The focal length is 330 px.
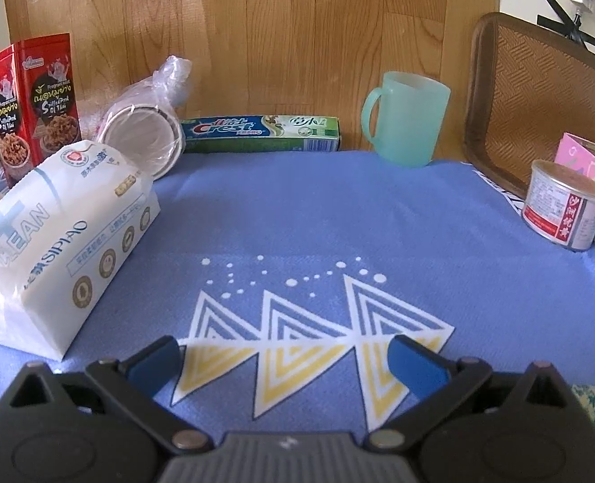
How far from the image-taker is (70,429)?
49mm

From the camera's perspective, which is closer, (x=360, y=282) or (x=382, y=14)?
(x=360, y=282)

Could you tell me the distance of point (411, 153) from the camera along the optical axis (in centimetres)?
35.9

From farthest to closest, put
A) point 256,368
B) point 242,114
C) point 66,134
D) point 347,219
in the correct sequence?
point 242,114 > point 66,134 > point 347,219 > point 256,368

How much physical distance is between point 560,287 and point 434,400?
0.617 feet

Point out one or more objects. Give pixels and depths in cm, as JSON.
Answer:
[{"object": "teal mug", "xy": [407, 119], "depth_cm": 33.2}, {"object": "toothpaste box", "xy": [262, 134], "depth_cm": 37.4}, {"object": "woven tray", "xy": [543, 103], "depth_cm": 36.3}, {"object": "big white tissue pack", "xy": [52, 241], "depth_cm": 13.4}, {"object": "red snack box", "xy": [35, 103], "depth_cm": 24.6}]

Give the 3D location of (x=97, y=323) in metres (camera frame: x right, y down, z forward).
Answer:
(-0.106, 0.042, 0.150)

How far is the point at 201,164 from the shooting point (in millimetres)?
344

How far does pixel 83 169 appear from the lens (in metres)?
0.17

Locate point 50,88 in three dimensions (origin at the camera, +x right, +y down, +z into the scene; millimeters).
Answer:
(-268, -175, 261)

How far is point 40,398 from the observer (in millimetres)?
66

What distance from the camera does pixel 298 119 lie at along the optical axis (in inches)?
15.22

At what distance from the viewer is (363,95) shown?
41.5 centimetres

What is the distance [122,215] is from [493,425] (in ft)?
0.66

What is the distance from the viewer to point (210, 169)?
33.1 cm

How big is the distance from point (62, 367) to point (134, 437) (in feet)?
0.36

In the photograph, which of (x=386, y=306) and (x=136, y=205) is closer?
(x=386, y=306)

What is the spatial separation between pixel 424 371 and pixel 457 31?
0.45 m
